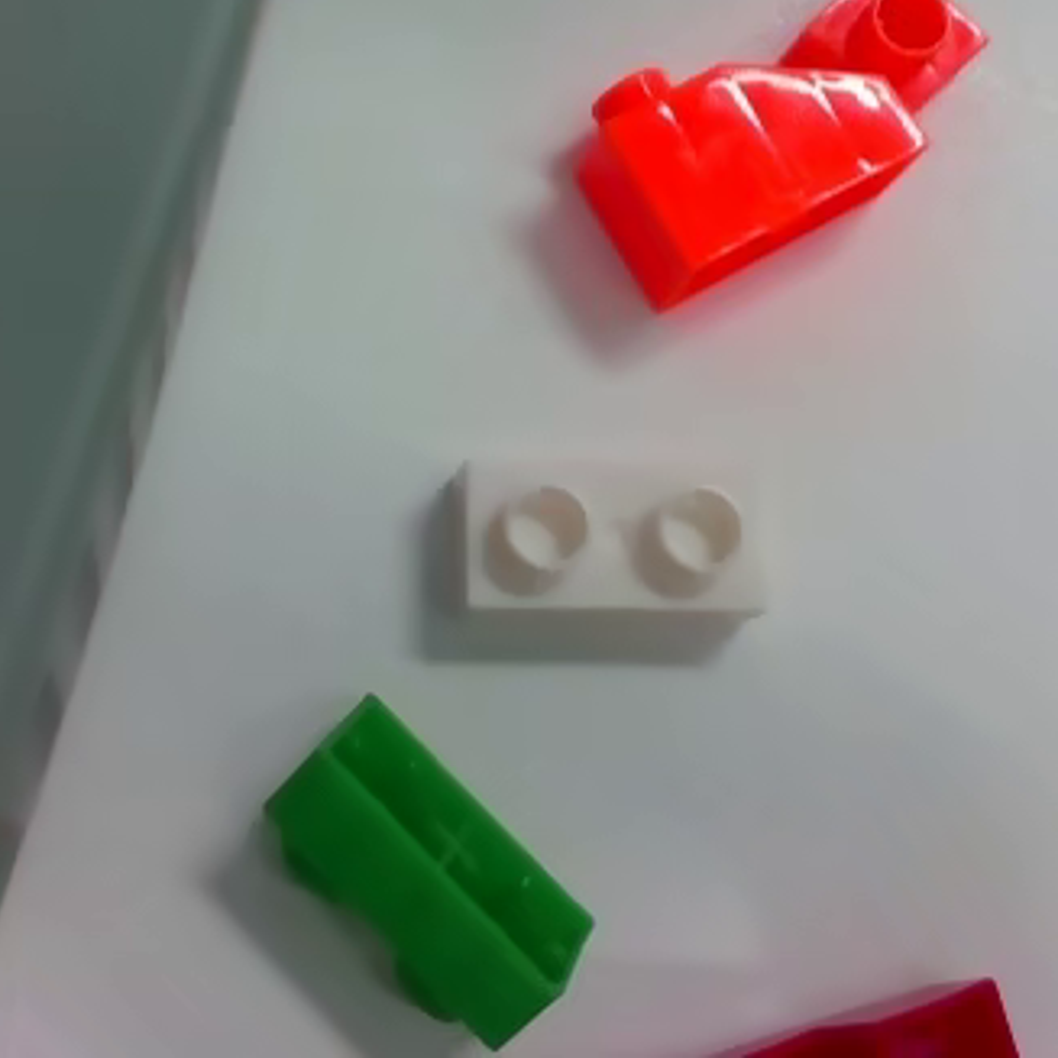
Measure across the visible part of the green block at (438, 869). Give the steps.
Physical size: about 1.6 cm
Opposite edges: (375, 931), (493, 816)
Apparent size = sqrt((493 - 375)^2 + (931 - 816)^2) = 165 px
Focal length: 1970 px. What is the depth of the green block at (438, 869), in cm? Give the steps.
Distance = focal length * physical size / apparent size = 1970 * 1.6 / 165 = 19.1 cm
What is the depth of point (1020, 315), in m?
0.226
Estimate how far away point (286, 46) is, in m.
0.225
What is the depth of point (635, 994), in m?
0.199
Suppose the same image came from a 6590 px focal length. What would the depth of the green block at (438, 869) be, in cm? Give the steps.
Distance = focal length * physical size / apparent size = 6590 * 1.6 / 165 = 63.9 cm
